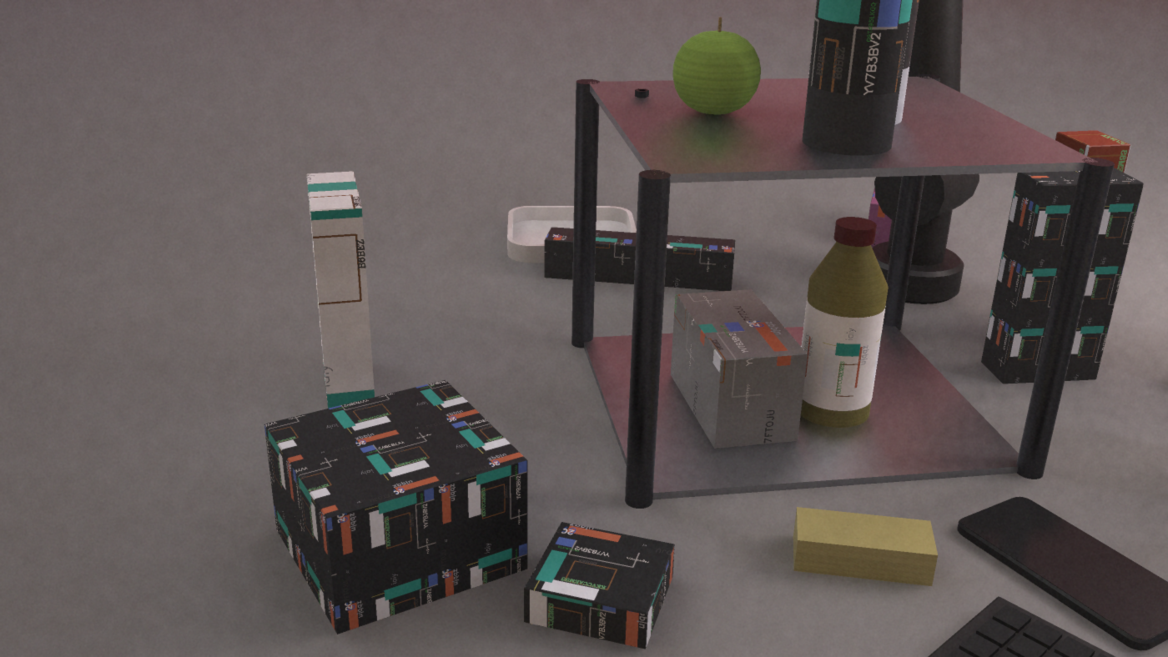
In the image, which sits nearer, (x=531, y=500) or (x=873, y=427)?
(x=531, y=500)

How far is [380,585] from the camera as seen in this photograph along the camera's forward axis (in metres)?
0.655

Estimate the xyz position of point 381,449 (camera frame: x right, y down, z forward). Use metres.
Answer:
(-0.125, 0.075, 0.683)

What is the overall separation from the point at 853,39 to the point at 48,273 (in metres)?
0.851

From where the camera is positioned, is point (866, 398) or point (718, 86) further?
point (866, 398)

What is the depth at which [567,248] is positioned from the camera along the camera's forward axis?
44.80 inches

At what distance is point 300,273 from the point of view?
1.155 meters

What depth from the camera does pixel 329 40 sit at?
2.294 metres

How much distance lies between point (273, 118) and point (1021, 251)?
118.8 cm

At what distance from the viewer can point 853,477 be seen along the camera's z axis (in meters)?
0.809

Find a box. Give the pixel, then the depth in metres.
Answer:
(397, 501), 0.638 metres

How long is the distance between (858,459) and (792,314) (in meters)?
0.276

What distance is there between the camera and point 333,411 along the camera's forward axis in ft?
2.380

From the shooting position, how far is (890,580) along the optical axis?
70.8cm

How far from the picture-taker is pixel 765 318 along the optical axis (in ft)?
2.877

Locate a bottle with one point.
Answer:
(843, 328)

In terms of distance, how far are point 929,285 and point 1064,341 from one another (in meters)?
0.331

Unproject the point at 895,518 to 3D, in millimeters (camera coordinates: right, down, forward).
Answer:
(205, 125, 731)

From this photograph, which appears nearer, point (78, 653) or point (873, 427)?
point (78, 653)
